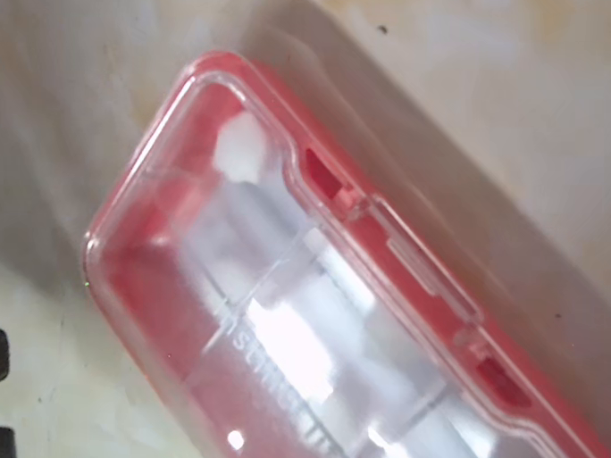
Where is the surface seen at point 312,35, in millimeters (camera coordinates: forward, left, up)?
(126, -2, 38)

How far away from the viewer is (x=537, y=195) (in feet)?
0.35

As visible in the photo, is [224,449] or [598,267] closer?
[598,267]

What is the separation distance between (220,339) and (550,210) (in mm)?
76

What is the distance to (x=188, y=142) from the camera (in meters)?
0.13

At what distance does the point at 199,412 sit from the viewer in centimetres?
13.4

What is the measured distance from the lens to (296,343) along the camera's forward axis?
0.427 ft

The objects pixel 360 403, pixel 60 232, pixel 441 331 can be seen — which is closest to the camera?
pixel 441 331

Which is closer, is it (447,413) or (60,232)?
(447,413)

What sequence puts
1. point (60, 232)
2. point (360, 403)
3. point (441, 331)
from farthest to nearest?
point (60, 232)
point (360, 403)
point (441, 331)

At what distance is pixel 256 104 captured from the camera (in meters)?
0.12

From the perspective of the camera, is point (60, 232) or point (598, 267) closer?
point (598, 267)

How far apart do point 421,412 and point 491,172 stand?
0.05 m

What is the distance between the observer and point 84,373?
180mm

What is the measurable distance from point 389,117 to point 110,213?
2.55 inches

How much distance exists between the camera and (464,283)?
0.381 ft

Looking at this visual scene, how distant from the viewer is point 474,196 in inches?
4.46

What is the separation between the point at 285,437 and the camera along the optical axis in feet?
0.43

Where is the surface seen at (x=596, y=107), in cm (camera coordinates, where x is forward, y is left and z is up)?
(10.0, -5.0, 1.9)

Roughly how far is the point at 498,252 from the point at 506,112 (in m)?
0.02

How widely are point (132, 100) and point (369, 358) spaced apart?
85 mm

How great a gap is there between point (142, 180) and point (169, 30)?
0.121ft

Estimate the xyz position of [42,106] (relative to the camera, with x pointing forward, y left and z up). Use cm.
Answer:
(17.3, 7.4, 3.2)
